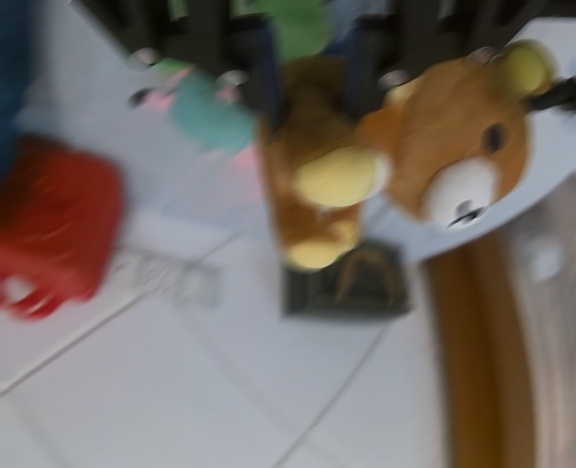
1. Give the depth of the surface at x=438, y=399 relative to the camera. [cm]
The surface at x=438, y=399 sits about 65.8 cm away.
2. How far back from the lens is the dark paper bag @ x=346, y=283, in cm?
About 55.8 cm from the camera.
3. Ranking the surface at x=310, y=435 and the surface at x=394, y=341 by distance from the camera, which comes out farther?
My answer is the surface at x=394, y=341.
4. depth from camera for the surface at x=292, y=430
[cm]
The camera is 48.9 cm from the surface at x=292, y=430.
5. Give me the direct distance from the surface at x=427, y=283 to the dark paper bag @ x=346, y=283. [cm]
Just about 42.6 cm.
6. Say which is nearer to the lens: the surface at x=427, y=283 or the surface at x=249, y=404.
The surface at x=249, y=404.
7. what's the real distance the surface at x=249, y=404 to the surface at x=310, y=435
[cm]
About 14.6 cm apart.
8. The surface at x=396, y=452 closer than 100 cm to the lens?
Yep
